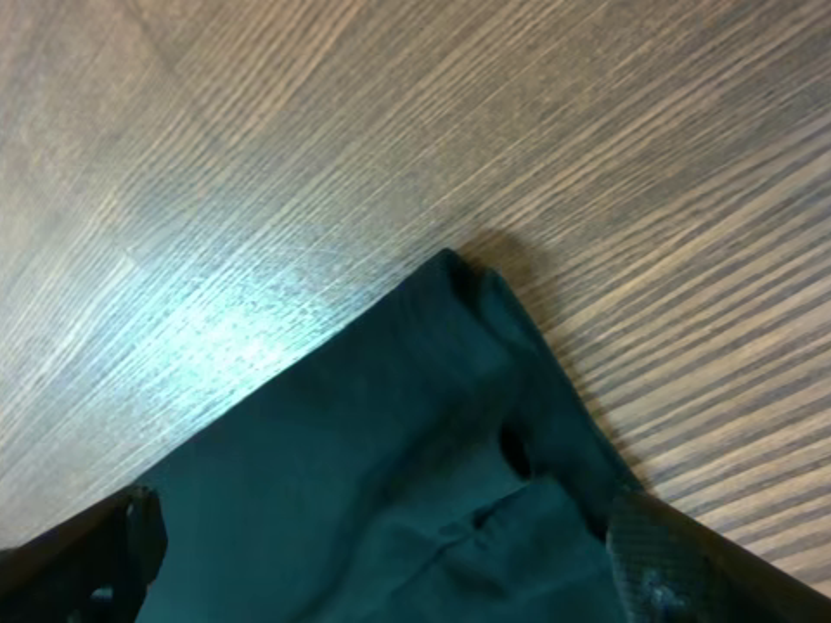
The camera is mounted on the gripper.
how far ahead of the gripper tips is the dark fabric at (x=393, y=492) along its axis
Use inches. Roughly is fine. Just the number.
4

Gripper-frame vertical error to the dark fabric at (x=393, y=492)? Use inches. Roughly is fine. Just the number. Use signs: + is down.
3

